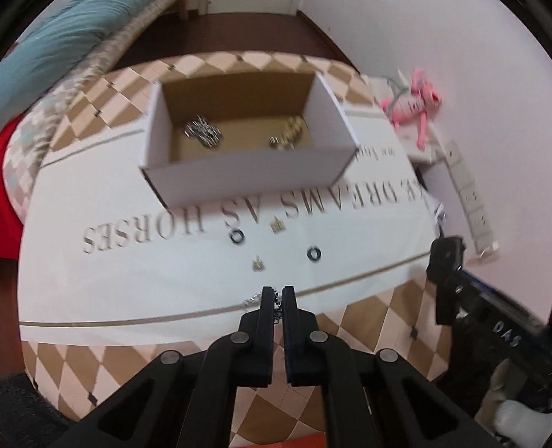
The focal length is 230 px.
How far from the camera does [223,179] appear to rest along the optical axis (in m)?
0.18

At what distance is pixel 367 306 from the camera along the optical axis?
20.3cm

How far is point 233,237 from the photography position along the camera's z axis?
208mm

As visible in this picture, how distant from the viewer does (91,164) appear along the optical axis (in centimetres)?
21.0

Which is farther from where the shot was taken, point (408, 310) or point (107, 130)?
point (107, 130)

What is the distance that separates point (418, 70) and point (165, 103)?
902mm

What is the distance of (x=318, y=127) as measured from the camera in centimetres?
24.5

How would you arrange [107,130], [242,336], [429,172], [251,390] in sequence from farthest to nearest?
[429,172]
[107,130]
[251,390]
[242,336]

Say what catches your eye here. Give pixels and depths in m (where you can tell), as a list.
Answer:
- white cloth (127,278): 0.176 m
- open cardboard box (245,175): 0.187 m
- thin silver chain (250,300)

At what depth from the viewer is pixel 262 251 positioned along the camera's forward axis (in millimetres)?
207

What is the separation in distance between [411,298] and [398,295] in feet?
0.07

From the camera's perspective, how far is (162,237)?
197 millimetres

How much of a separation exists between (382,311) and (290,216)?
14.0 cm

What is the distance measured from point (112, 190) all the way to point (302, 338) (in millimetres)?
248

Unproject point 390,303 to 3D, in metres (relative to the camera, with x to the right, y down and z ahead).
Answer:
(0.123, 0.084, 0.208)

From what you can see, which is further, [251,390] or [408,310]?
[408,310]

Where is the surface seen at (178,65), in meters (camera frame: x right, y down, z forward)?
(-0.170, -0.281, 0.297)

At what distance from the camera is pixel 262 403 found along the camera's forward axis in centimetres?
15.5
